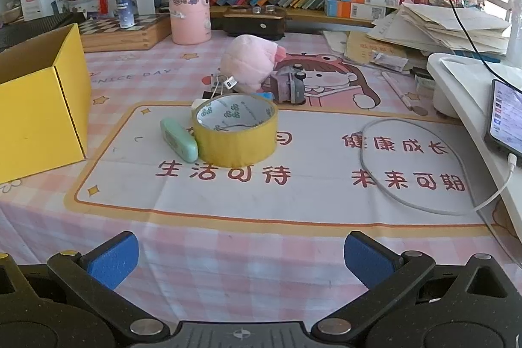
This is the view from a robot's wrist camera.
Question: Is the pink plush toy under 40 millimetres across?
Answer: nope

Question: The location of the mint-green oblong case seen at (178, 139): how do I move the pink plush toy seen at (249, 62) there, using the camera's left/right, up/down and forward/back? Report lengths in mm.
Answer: 76 to the left, then 103 down, then 67 back

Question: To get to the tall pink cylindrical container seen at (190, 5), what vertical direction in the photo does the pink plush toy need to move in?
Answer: up

